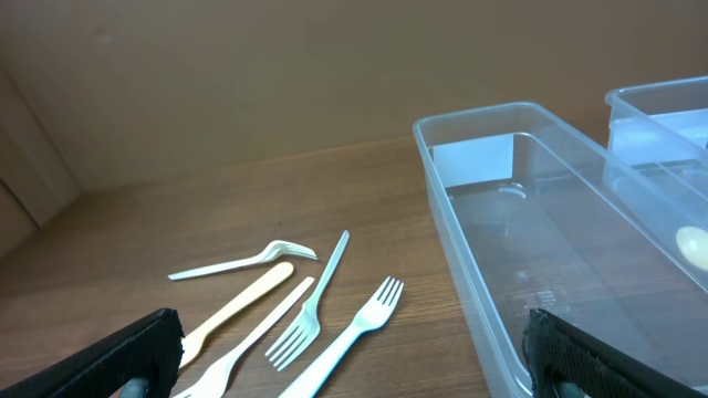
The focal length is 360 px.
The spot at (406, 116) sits 59 centimetres from the camera.
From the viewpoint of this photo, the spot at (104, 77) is 55 centimetres away.
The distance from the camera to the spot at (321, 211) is 46 centimetres.
